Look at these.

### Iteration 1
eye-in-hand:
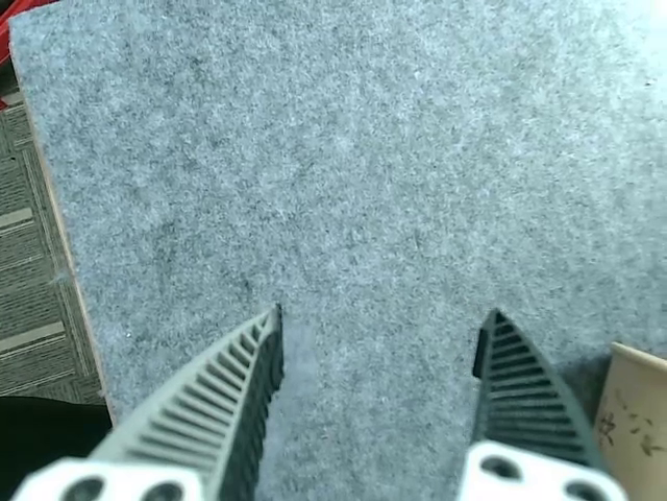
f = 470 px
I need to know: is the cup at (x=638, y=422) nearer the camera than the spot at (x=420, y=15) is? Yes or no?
Yes.

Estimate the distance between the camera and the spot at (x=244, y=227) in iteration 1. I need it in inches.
7.8 inches.


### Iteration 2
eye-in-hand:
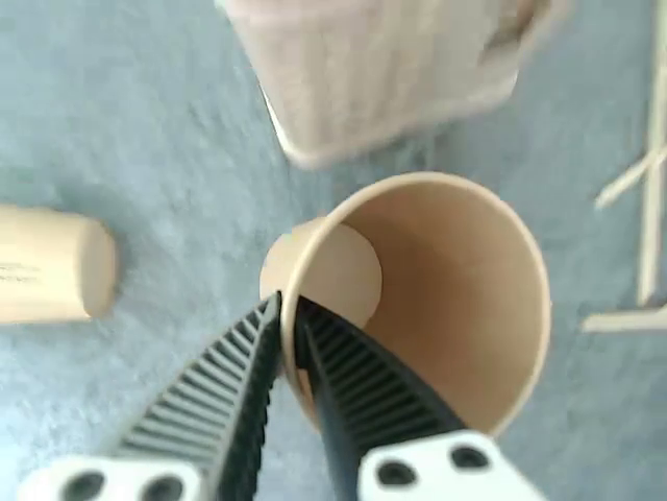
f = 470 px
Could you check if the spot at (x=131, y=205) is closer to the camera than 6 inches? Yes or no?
No.

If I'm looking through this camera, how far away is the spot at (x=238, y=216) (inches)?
10.7 inches.

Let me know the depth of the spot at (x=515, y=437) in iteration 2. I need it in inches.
10.1 inches.


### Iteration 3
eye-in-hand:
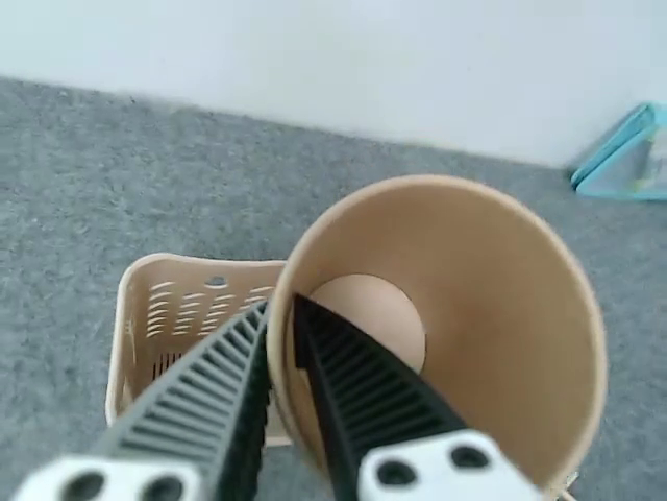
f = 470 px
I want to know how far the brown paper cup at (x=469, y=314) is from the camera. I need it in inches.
6.7 inches.

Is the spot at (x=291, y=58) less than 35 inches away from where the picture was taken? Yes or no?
Yes.

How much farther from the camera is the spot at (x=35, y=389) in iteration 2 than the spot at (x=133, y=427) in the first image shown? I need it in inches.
7.3 inches.


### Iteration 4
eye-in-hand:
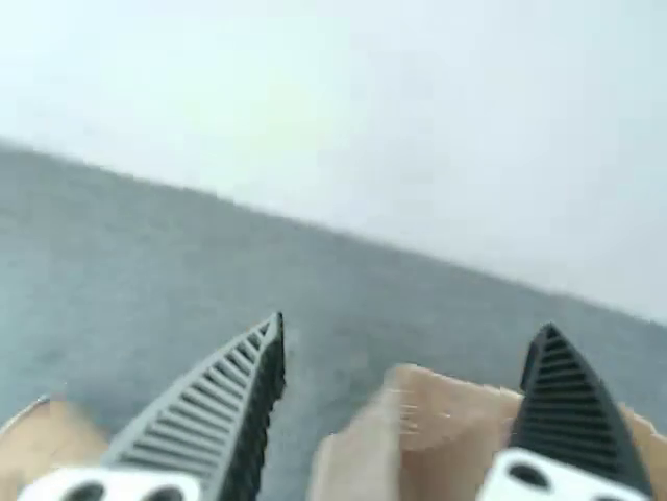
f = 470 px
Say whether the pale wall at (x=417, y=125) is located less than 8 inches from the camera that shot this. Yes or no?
No.

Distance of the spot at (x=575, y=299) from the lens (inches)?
20.2 inches.

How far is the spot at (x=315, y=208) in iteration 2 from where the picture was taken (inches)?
10.6 inches.

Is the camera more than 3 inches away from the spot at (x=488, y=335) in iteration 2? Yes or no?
Yes.

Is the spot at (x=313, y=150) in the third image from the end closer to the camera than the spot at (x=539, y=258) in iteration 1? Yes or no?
No.

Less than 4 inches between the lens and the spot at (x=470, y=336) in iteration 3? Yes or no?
No.

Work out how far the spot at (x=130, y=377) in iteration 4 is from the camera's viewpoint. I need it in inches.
13.0 inches.

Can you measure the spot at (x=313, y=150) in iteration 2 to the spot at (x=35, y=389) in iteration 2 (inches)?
8.2 inches.

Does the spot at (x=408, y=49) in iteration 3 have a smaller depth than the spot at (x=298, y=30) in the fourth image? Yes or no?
No.

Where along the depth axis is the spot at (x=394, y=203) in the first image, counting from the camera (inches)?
7.8 inches.

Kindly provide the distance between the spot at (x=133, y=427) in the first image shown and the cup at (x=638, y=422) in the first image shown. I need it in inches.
6.0 inches.

